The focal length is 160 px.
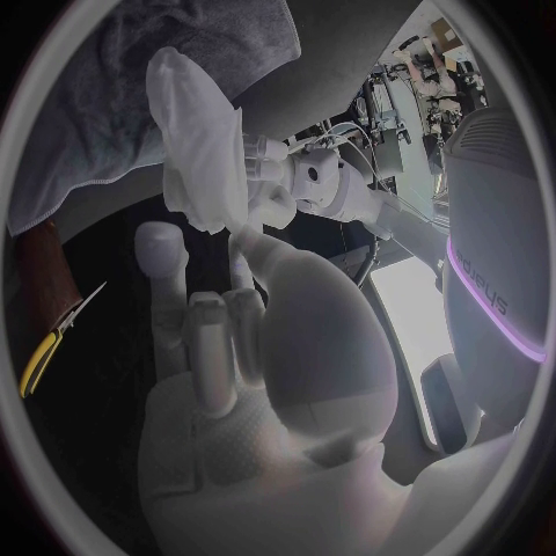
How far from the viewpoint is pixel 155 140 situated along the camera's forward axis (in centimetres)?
16.5

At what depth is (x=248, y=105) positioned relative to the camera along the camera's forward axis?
23.8cm

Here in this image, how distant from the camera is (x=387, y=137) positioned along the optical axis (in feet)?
3.06

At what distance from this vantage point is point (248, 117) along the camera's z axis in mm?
281

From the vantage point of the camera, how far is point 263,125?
1.172ft

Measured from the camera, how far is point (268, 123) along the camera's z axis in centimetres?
35.5

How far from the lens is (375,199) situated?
342mm

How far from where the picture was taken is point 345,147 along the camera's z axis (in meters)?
1.19

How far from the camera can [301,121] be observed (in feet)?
1.43
